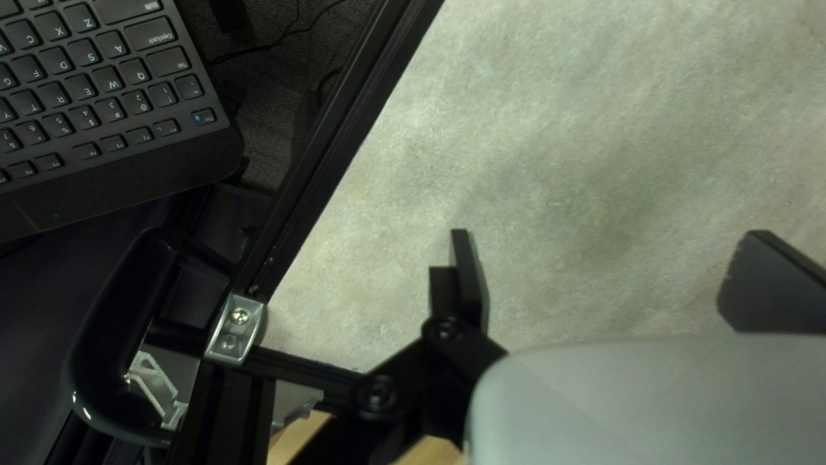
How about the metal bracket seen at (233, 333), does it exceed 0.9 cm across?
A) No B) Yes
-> B
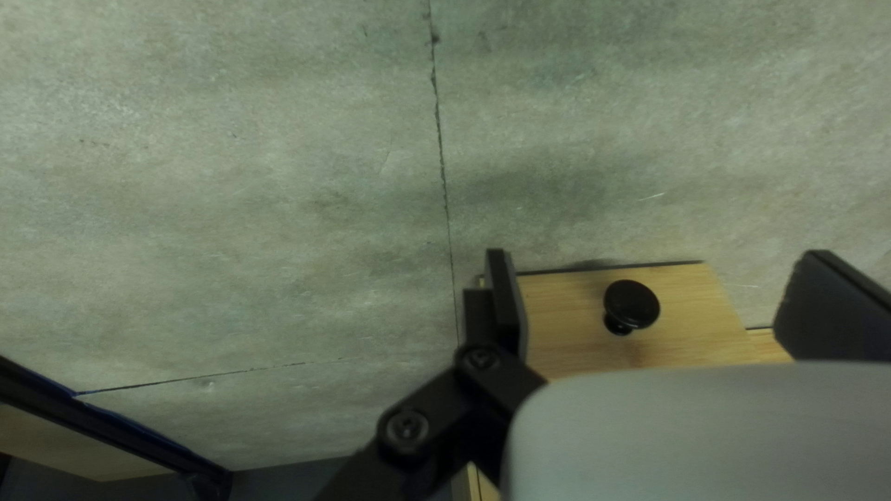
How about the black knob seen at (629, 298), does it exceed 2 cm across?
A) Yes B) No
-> A
